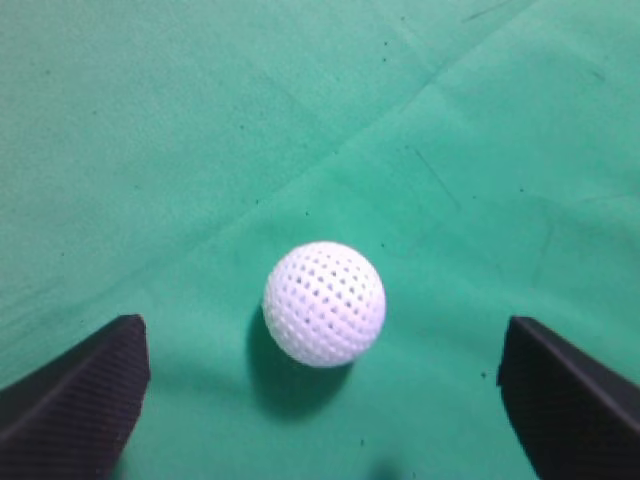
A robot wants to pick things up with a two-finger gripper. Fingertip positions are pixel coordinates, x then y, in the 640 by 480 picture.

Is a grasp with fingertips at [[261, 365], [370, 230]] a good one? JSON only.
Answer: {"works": true}

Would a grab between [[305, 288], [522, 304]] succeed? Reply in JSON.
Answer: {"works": false, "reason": "finger_hits_object"}

